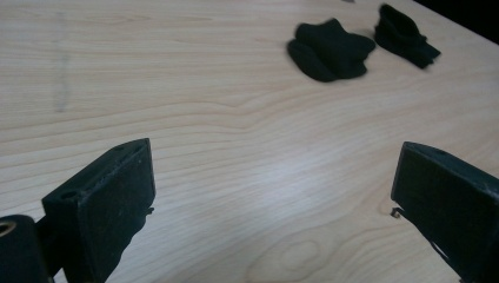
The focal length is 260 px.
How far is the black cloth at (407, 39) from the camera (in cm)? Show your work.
Physical size ≈ 9.2 cm
Edge pixels: (379, 22), (435, 56)
Size in pixels = √((435 - 379)² + (56 - 22)²) = 66 px
Depth = focal length · physical size / size in pixels = 260 · 9.2 / 66 = 36.2 cm
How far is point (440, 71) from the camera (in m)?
0.350
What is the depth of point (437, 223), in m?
0.072
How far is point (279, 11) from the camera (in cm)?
37.8
